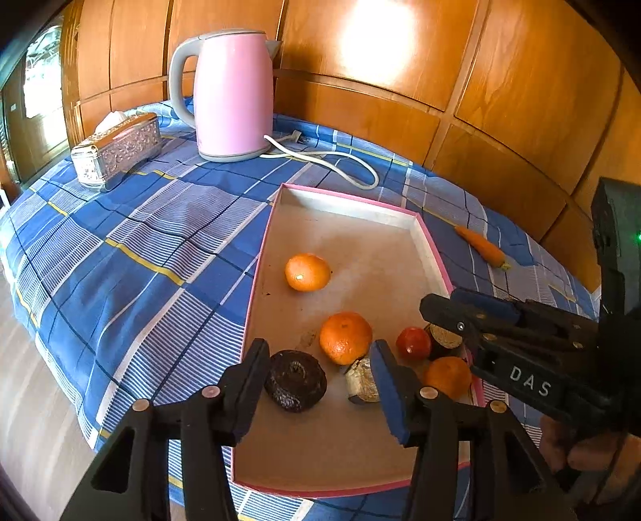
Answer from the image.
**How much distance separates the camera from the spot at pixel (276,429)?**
5.5in

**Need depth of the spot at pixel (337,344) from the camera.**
6.4in

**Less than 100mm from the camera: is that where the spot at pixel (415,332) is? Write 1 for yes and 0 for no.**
0

